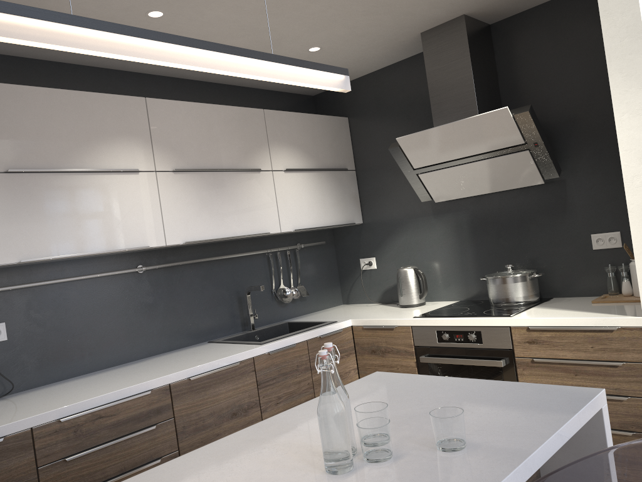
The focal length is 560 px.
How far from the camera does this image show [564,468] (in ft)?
4.76

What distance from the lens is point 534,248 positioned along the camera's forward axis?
326cm

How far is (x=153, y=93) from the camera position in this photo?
3.34m

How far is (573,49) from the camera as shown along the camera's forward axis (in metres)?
3.01

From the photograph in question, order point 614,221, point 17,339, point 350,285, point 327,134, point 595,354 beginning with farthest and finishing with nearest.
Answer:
point 350,285
point 327,134
point 614,221
point 17,339
point 595,354

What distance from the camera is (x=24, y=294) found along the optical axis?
271cm

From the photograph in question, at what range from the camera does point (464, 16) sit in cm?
310

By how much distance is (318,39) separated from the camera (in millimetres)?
3158

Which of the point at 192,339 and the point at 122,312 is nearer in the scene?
the point at 122,312

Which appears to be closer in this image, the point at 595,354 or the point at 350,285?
the point at 595,354

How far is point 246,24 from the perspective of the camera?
2810 mm

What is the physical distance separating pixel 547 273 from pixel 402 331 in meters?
0.91

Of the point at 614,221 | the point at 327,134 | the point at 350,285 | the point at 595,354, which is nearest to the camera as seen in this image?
the point at 595,354

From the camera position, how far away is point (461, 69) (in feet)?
10.3

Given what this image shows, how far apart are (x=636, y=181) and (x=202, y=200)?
7.04 feet

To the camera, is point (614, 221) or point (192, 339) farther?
point (192, 339)

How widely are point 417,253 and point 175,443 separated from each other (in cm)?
203

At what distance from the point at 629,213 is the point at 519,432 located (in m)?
1.46

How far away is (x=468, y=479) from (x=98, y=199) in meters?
2.21

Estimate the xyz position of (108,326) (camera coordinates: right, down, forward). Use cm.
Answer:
(-114, 46, 300)

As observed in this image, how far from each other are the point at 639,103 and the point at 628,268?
0.97 metres

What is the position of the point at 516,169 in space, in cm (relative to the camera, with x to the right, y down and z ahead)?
(110, -40, 313)

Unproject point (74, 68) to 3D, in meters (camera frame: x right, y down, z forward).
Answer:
(-1.34, -0.93, 3.01)
